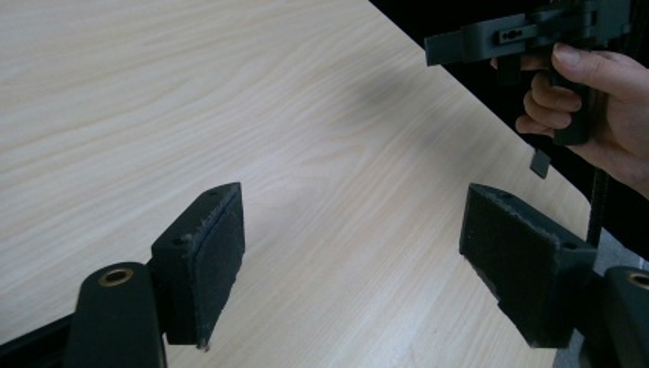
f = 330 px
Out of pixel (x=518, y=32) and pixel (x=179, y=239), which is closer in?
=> pixel (x=179, y=239)
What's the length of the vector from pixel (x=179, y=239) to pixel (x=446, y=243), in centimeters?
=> 26.1
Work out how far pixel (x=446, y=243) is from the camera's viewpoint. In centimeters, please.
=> 28.8
